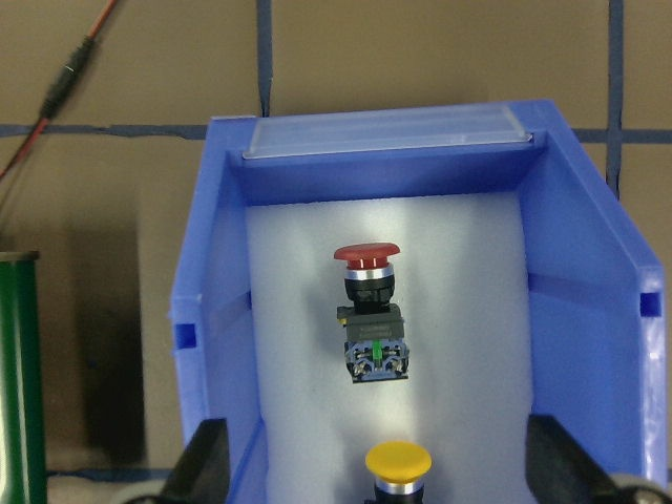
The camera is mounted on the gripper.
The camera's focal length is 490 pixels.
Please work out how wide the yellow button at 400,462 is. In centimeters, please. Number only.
3.9
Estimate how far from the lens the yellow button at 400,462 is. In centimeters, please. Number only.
29.4
